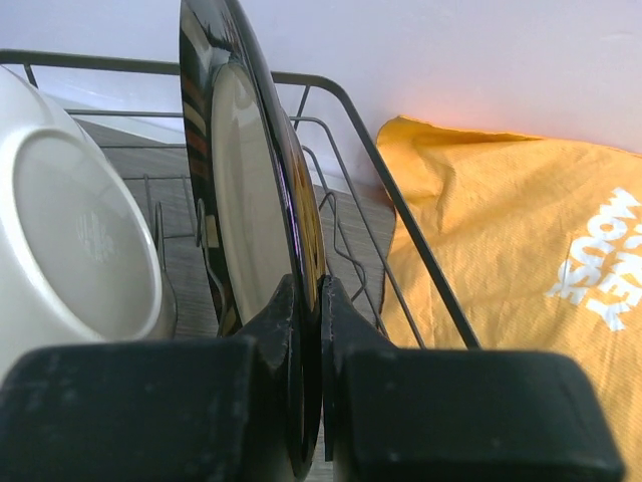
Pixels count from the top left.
**I'd like the distance from the camera to the dark-rimmed plate near (251, 201). (Unit: metres)**
0.196

**I'd like to know the distance between the white plate near (80, 241) and the spot at (113, 255). (Unit: metres)**
0.022

**How far from the camera would you say the spot at (615, 67) is? (Unit: metres)**
0.338

**Checking: how far is the white plate near (80, 241) from my camera right now? (Unit: metres)**
0.166

**What's the distance to the spot at (526, 233) from the camera position? (Unit: metres)**
0.325

**What's the depth of the spot at (317, 297) in this frame? (Unit: metres)**
0.116

